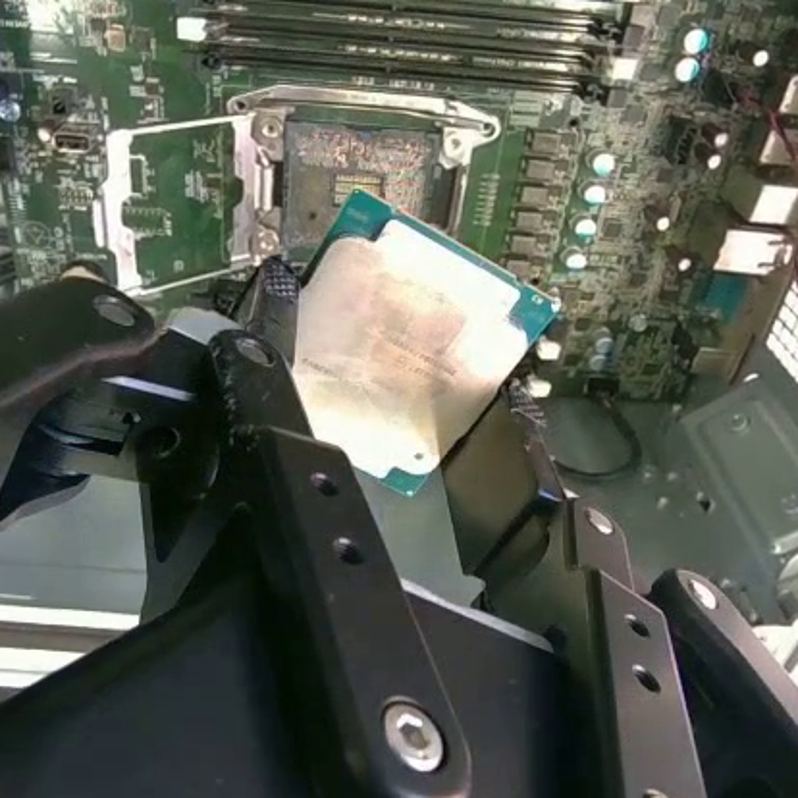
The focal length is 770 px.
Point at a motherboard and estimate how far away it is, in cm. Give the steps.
Pixel: (534, 99)
Edges: (0, 172), (793, 172)
Span in pixels = 793 − 0 = 793 px
True span ≈ 30.0 cm
Distance = focal length × true span ÷ span in pixels = 770 × 30.0 ÷ 793 = 29.1 cm
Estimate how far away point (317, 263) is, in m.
0.138
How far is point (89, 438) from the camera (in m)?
0.102
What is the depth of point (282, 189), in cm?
29.9
